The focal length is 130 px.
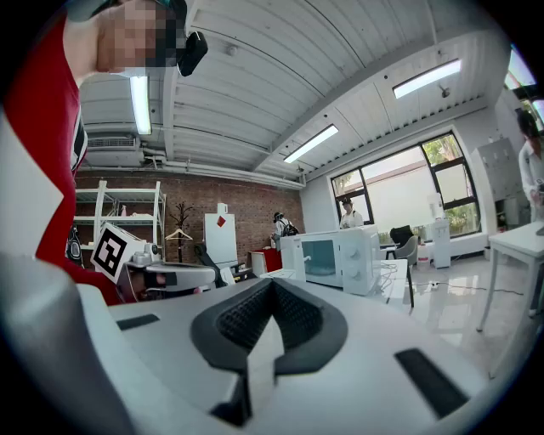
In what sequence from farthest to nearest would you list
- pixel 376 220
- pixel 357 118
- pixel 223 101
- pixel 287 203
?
1. pixel 287 203
2. pixel 376 220
3. pixel 357 118
4. pixel 223 101

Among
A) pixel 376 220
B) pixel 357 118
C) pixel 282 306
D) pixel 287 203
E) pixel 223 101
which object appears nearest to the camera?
pixel 282 306

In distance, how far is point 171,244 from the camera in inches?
79.22

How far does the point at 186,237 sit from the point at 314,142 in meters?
2.69

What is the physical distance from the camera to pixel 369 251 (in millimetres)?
396

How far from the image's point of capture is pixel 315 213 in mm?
3760

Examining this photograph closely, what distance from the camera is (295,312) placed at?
0.246ft

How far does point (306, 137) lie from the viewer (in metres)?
2.26

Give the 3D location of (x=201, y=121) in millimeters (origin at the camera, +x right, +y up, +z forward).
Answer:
(-1137, 1502, 1606)

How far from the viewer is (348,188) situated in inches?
124.49

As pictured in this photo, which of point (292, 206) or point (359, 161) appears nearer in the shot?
point (359, 161)

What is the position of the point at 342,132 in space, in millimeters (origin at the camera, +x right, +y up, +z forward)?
(1395, 1664, 2102)

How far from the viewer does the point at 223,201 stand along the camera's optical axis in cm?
277.7

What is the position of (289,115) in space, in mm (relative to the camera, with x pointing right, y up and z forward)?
(269, 1615, 1763)

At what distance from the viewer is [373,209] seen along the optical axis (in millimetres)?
2680

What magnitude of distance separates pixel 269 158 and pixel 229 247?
1927 millimetres

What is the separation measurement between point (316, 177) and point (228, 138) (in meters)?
2.71

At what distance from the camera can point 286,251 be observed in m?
0.70

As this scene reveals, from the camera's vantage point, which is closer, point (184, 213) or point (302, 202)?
point (184, 213)

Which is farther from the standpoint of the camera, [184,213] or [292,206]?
[292,206]

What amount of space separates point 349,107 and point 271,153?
1636 mm

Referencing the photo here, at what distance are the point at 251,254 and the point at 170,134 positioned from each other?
2.74 meters

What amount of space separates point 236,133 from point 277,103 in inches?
35.14
